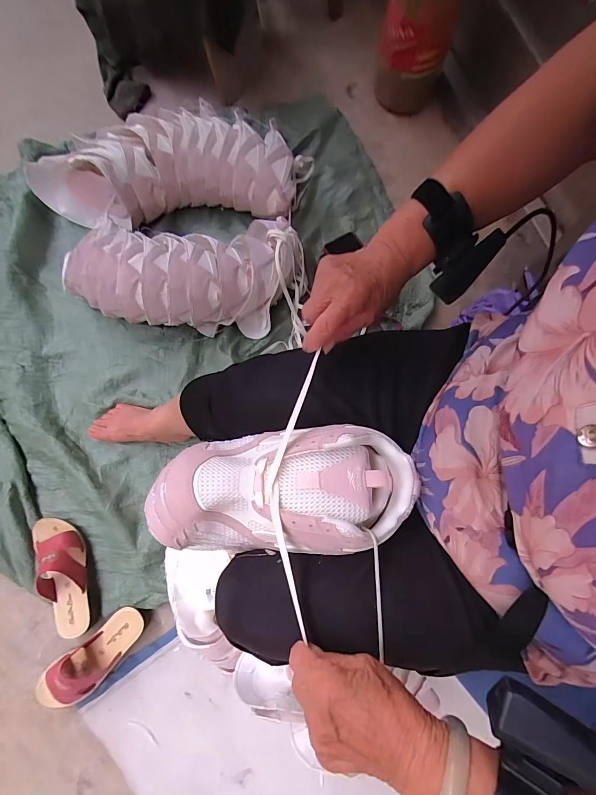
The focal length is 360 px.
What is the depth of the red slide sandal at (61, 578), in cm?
66.4
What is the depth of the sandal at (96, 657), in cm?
64.7
